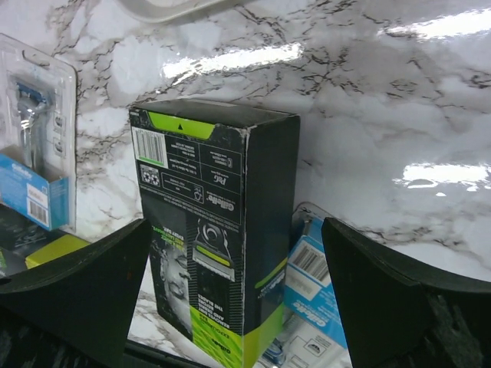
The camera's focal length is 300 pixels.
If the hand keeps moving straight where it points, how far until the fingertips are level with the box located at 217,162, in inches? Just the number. 1.2
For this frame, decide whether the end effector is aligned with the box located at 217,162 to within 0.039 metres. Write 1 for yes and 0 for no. 1
